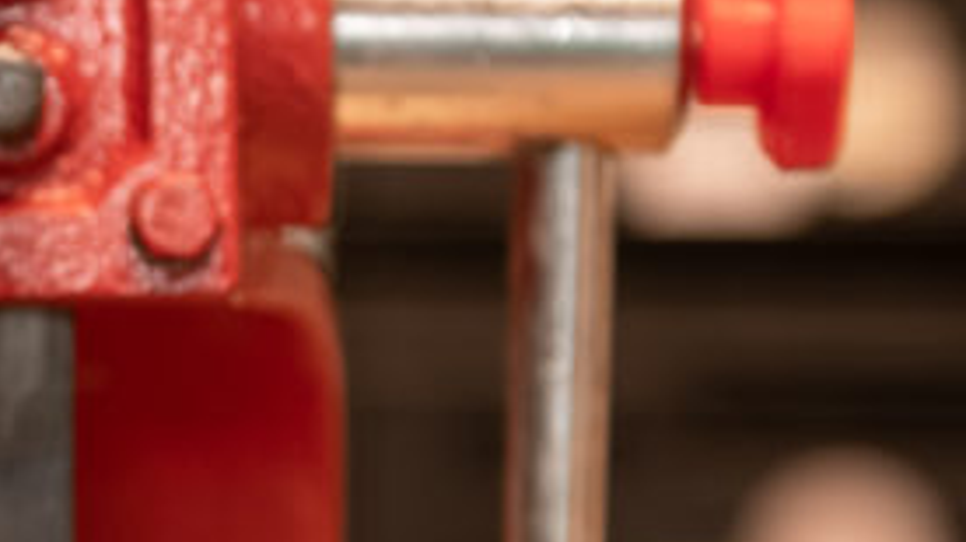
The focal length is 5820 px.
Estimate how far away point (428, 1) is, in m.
0.708
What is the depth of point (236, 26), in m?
0.700
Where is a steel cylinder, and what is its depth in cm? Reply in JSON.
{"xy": [505, 36], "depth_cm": 70.9}
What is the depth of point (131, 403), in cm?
74.1
